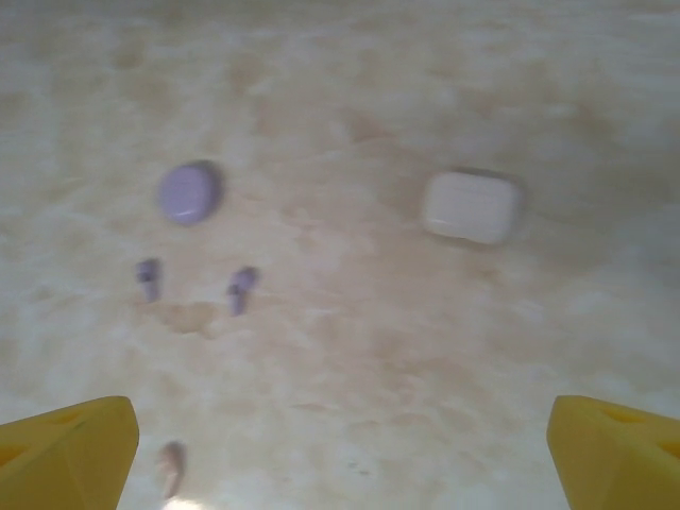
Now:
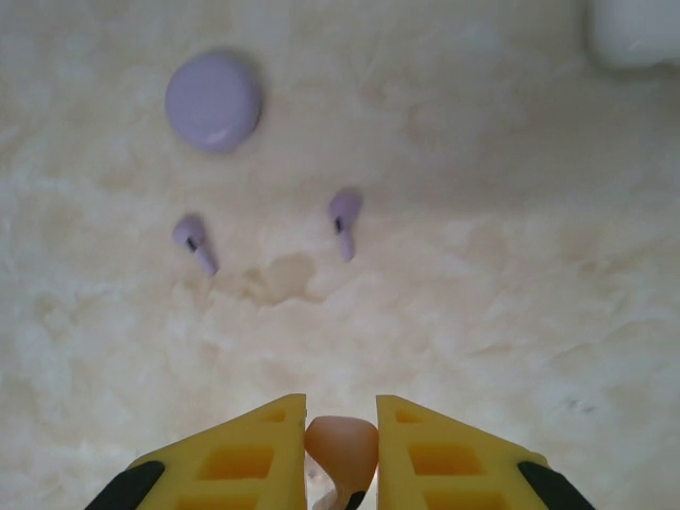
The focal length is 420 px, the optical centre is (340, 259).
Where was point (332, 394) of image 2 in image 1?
[196, 408]
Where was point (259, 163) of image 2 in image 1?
[205, 237]
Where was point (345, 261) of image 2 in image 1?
[233, 316]
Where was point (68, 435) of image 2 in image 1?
[21, 388]
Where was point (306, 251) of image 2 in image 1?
[213, 302]
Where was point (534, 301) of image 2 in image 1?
[347, 379]
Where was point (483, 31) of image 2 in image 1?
[365, 190]
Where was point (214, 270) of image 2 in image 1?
[152, 299]
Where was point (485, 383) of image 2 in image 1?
[298, 430]
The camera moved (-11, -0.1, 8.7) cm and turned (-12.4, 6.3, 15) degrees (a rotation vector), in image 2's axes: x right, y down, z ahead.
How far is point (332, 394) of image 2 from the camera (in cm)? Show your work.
Match in image 1: (196, 408)
Lens distortion: small
With the camera's turn undone = (196, 408) rotated by (12.4, -6.3, -15) degrees = (185, 353)
Shift in x = 185 - 332 = -147 px
Pixels from centre = 185 - 340 = -155 px
Depth = (focal length * move right - pixels from centre * move ahead) / shift = (420 * (-11) - (-155) * 8.7) / (-147) = (-4620 - (-1348.5)) / (-147) = -3271.5 / (-147) = 22.3 cm
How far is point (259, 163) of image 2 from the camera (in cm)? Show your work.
Match in image 1: (205, 237)
Lens distortion: small
With the camera's turn undone = (205, 237) rotated by (12.4, -6.3, -15) degrees = (134, 187)
Shift in x = 134 - 259 = -125 px
Pixels from centre = 134 - 340 = -206 px
Depth = (focal length * move right - pixels from centre * move ahead) / shift = (420 * (-11) - (-206) * 8.7) / (-125) = (-4620 - (-1792.2)) / (-125) = -2827.8 / (-125) = 22.6 cm
